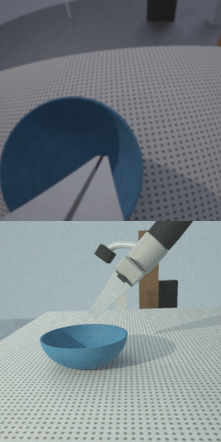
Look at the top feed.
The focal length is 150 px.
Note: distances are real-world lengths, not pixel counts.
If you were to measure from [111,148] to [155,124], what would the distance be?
0.072 meters

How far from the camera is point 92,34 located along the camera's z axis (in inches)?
80.87

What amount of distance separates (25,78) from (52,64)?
73 mm

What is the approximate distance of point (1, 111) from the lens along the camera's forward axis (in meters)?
0.262

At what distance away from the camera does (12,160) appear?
15.9 centimetres

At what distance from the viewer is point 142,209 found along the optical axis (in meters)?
0.148

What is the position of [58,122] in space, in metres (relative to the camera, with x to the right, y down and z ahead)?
(-0.071, 0.017, 0.199)

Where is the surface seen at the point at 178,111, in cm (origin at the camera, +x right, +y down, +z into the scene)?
(10.2, 0.2, 21.1)

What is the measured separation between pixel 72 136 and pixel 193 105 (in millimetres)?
186

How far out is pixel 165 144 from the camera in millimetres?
187

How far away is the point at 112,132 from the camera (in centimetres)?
17.8

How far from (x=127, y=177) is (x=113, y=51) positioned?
0.254 metres

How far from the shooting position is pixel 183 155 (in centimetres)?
17.5

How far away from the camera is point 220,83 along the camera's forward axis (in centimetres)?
22.6

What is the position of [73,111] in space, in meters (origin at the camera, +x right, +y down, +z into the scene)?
(-0.048, 0.002, 0.193)

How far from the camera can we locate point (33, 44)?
2212mm
